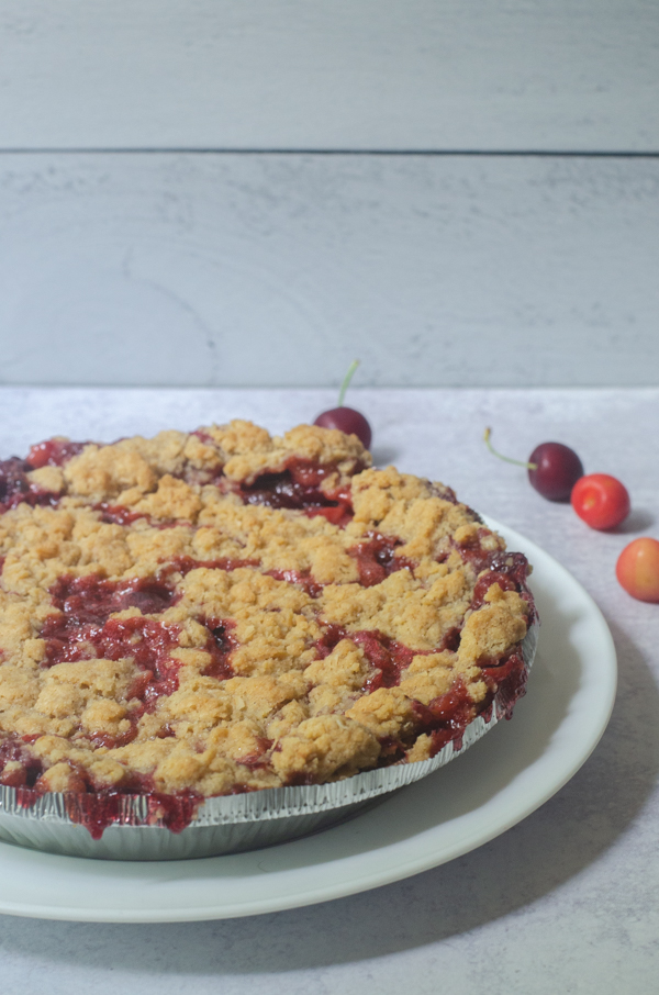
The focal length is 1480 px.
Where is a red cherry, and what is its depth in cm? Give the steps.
Position in the image: (548, 468)
Edge pixels: (484, 439), (577, 480)
Span in the image = √((577 − 484)² + (480 − 439)²) = 102 px
Physical span ≈ 3.8 cm
Depth = focal length × physical span ÷ span in the image = 1480 × 3.8 ÷ 102 = 55.1 cm
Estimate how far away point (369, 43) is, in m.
0.590
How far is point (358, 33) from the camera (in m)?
0.588
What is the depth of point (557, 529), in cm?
54.0
